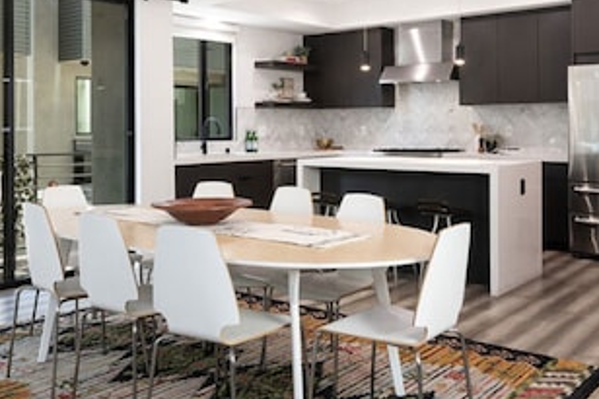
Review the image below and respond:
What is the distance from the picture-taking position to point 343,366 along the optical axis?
140 inches

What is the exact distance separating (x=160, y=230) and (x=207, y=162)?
162 inches

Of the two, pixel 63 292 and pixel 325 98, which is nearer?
pixel 63 292

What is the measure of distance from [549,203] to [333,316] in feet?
12.7

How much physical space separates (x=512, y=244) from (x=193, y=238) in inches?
129

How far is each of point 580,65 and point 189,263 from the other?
16.3 ft

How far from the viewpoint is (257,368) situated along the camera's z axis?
3.55 metres

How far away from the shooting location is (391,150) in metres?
7.55

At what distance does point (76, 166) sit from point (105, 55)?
1.00 metres

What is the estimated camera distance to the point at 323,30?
8221 millimetres

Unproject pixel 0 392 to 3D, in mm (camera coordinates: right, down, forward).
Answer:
(-1373, 874, 3306)

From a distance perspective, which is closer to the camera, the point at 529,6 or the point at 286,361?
the point at 286,361

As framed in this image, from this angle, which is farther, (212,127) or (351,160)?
(212,127)

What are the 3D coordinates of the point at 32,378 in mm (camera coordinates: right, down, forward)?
(-1297, 857, 3478)

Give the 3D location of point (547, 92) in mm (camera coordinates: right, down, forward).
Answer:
(2470, -1068, 6727)

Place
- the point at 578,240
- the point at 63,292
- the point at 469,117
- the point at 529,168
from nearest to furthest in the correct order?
the point at 63,292 → the point at 529,168 → the point at 578,240 → the point at 469,117

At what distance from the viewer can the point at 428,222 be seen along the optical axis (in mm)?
5801

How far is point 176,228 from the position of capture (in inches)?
101

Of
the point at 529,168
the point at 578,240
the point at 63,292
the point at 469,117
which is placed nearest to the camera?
the point at 63,292

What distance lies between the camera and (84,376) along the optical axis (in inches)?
138

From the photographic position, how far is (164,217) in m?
3.80

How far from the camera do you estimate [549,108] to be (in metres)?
7.09

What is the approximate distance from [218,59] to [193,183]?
72.5 inches
